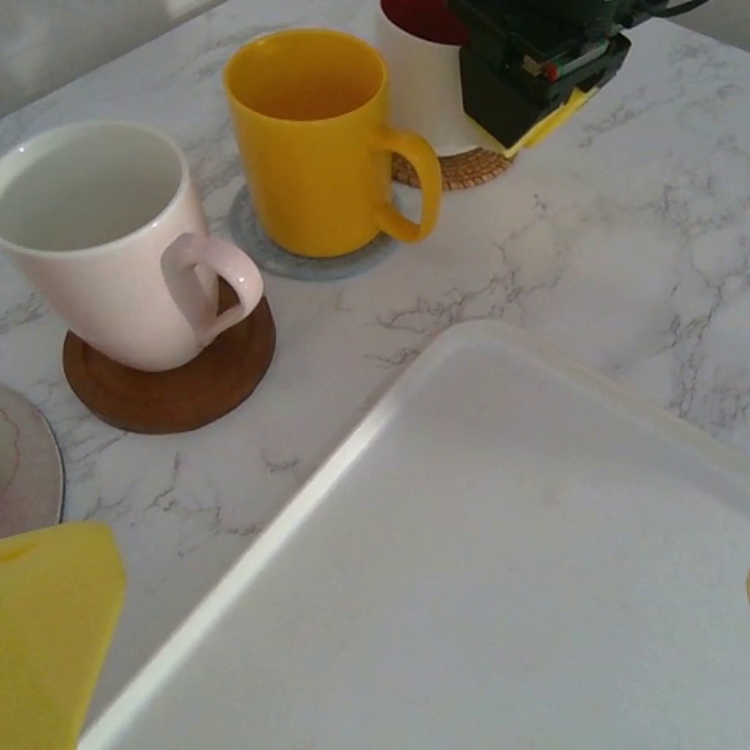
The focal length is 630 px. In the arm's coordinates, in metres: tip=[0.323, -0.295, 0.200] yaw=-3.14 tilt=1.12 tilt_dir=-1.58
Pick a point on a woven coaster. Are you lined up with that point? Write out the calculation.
Woven coaster: at (471, 168)
Where the gripper would land, going straight down: (419, 701)
Offset right in the image ≈ 0.026 m
Offset up in the image ≈ 0.316 m
Image right, in the arm's axes = (cos(yaw), sin(yaw)) = (cos(-3.14), sin(-3.14)) = (-1.000, -0.002)
Image up, in the arm's axes = (-sin(yaw), cos(yaw)) = (0.002, -1.000)
Move = offset right × image right + offset up × image up = 0.026 × (-1.000, -0.002) + 0.316 × (0.002, -1.000) = (-0.025, -0.316) m
New position = tip + move = (0.323, -0.295) + (-0.025, -0.316) = (0.298, -0.611) m
Distance to move = √((-0.025)² + (-0.316)²) = 0.317 m
Lined up (within 0.02 m)? 0.317 ≥ 0.02, so no
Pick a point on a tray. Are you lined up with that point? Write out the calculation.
Tray: at (511, 567)
Where the gripper would land, going straight down: (419, 701)
Offset right in the image ≈ 0.039 m
Offset up in the image ≈ 0.054 m
Image right, in the arm's axes = (cos(yaw), sin(yaw)) = (cos(-3.14), sin(-3.14)) = (-1.000, -0.002)
Image up, in the arm's axes = (-sin(yaw), cos(yaw)) = (0.002, -1.000)
Move = offset right × image right + offset up × image up = 0.039 × (-1.000, -0.002) + 0.054 × (0.002, -1.000) = (-0.039, -0.054) m
New position = tip + move = (0.323, -0.295) + (-0.039, -0.054) = (0.284, -0.349) m
Distance to move = √((-0.039)² + (-0.054)²) = 0.067 m
Lined up (within 0.02 m)? 0.067 ≥ 0.02, so no
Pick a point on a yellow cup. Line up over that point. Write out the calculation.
Yellow cup: at (305, 88)
Where the gripper would land, going straight down: (419, 701)
Offset right in the image ≈ -0.072 m
Offset up in the image ≈ 0.283 m
Image right, in the arm's axes = (cos(yaw), sin(yaw)) = (cos(-3.14), sin(-3.14)) = (-1.000, -0.002)
Image up, in the arm's axes = (-sin(yaw), cos(yaw)) = (0.002, -1.000)
Move = offset right × image right + offset up × image up = -0.072 × (-1.000, -0.002) + 0.283 × (0.002, -1.000) = (0.073, -0.283) m
New position = tip + move = (0.323, -0.295) + (0.073, -0.283) = (0.396, -0.578) m
Distance to move = √(0.073² + (-0.283)²) = 0.292 m
Lined up before the move (within 0.02 m)? 0.292 ≥ 0.02, so no
